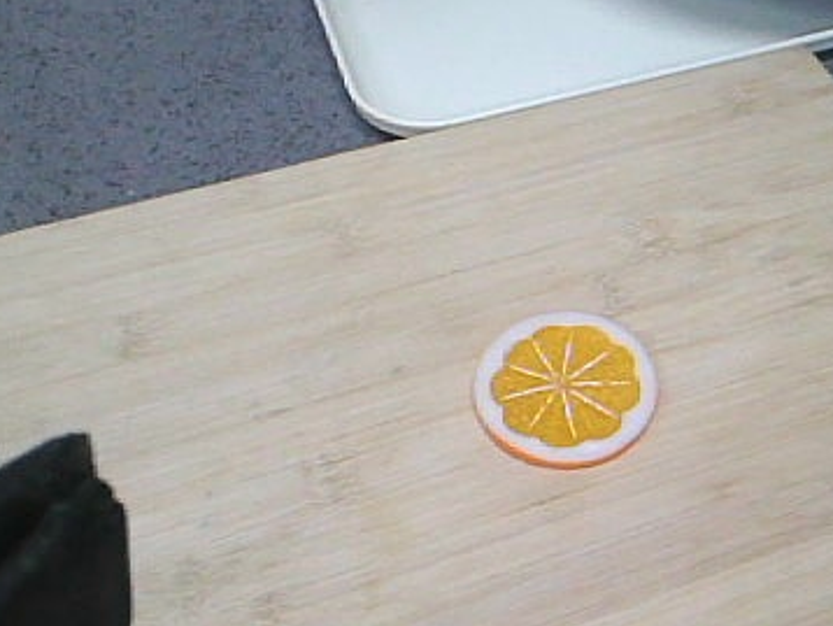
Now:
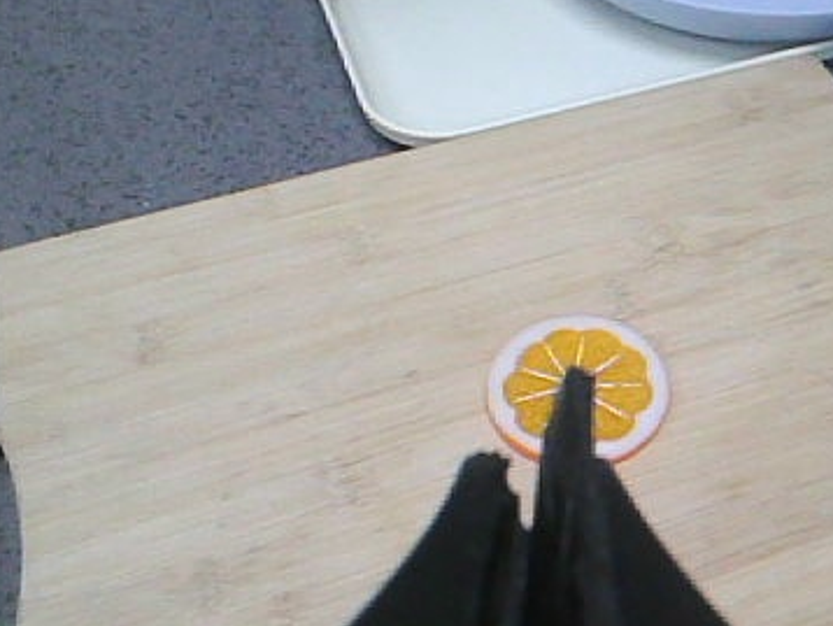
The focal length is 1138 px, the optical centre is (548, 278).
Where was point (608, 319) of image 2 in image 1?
[597, 316]
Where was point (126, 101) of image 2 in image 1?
[110, 86]
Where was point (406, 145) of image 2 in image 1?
[394, 134]
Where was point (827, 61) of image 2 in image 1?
[819, 53]
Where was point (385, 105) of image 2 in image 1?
[373, 93]
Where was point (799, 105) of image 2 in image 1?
[792, 98]
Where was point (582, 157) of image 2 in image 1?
[572, 149]
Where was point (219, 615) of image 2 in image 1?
[202, 614]
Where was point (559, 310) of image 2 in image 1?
[548, 306]
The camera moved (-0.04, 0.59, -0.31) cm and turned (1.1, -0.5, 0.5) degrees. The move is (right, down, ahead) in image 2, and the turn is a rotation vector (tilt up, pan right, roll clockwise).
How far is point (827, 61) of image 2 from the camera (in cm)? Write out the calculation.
In image 1: (819, 53)
Lens distortion: small
With the camera's turn undone = (819, 53) rotated by (-1.1, 0.5, -0.5) degrees = (827, 73)
Parallax in y = 73 − 61 = 12 px
Pixels from centre = 73 − 278 = -205 px
Depth = (focal length × move down − pixels from centre × move ahead) ÷ parallax = (1138 × 0.59 − (-205) × (-0.31)) ÷ 12 = (671.42 − 63.55) ÷ 12 = 607.87 ÷ 12 = 50.7 cm
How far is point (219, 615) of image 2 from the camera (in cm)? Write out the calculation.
In image 1: (202, 614)
Lens distortion: small
With the camera's turn undone = (202, 614) rotated by (-1.1, 0.5, -0.5) degrees = (214, 640)
Parallax in y = 640 − 615 = 25 px
Pixels from centre = 640 − 278 = 362 px
Depth = (focal length × move down − pixels from centre × move ahead) ÷ parallax = (1138 × 0.59 − 362 × (-0.31)) ÷ 25 = (671.42 − (-112.22)) ÷ 25 = 783.64 ÷ 25 = 31.3 cm
